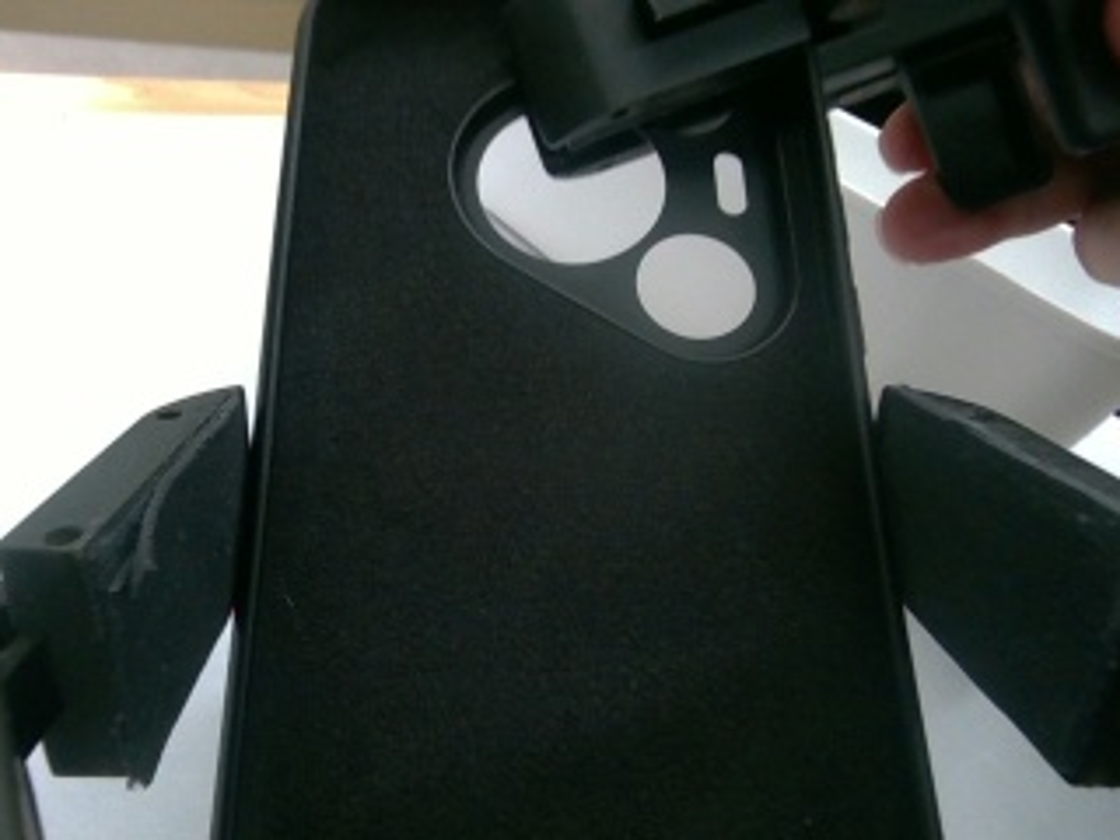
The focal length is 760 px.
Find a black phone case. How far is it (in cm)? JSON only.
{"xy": [575, 645], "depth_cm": 8.1}
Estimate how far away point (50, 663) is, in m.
0.06
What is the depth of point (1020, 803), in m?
0.20
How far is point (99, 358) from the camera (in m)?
0.23
